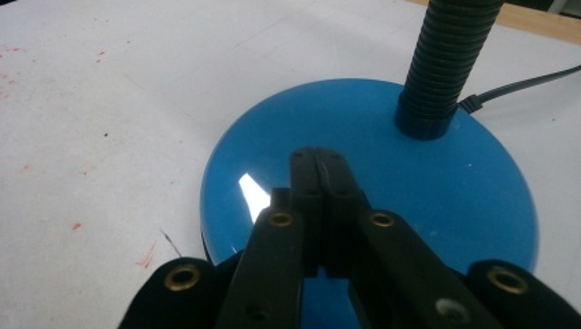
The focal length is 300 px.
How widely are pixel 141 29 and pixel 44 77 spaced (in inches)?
3.53

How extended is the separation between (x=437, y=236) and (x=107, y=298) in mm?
131

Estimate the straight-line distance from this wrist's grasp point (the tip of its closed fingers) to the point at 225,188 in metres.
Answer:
0.037

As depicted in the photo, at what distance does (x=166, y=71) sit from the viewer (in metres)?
0.225

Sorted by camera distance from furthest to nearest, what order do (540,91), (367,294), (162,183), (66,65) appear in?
(66,65)
(540,91)
(162,183)
(367,294)

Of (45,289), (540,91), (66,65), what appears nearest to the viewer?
(45,289)

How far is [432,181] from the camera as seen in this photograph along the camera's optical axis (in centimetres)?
11.9

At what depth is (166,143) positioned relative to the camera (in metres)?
0.177

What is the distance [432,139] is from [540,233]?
0.202ft

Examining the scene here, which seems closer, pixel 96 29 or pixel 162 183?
pixel 162 183

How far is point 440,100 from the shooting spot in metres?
0.118

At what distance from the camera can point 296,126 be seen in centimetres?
14.2

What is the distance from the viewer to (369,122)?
0.141 meters

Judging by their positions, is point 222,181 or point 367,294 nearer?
point 367,294

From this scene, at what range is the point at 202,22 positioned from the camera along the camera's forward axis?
276 millimetres

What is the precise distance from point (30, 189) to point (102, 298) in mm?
83

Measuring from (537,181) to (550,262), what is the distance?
1.72 inches

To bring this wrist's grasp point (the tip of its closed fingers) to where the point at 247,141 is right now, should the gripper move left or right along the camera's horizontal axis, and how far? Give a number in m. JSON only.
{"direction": "left", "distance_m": 0.029}

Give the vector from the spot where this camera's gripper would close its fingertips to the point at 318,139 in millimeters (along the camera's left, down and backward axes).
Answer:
(-4, -18, -23)

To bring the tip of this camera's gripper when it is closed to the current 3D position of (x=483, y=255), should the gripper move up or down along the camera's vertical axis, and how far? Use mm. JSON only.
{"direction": "down", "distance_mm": 24}

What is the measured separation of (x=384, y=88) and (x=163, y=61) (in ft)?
0.571

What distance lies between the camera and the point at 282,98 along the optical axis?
15.7 centimetres

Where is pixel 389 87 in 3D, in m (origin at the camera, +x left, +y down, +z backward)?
(-0.053, -0.041, -0.159)

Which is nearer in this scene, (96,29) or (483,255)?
(483,255)

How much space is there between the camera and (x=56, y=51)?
0.826 feet

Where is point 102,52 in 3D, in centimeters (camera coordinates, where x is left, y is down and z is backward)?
(15.7, -9.3, -24.7)

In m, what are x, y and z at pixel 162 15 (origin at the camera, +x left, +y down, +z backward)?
(0.124, -0.145, -0.289)
